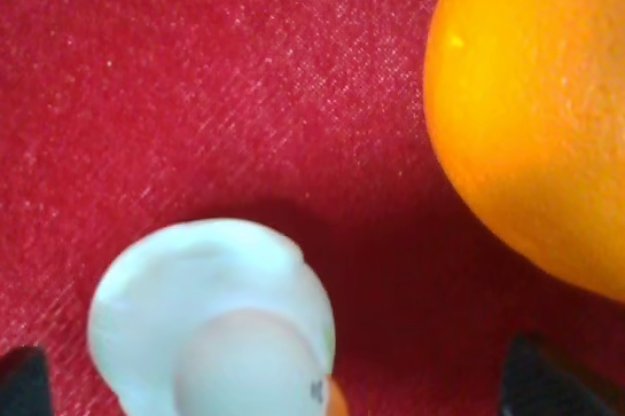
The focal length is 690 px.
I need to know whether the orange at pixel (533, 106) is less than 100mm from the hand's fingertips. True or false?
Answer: True
